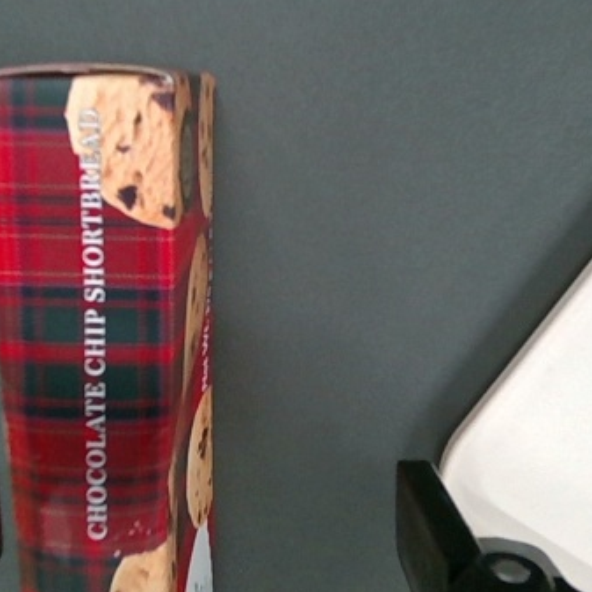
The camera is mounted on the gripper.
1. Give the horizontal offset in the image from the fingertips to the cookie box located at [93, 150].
left: 16 millimeters
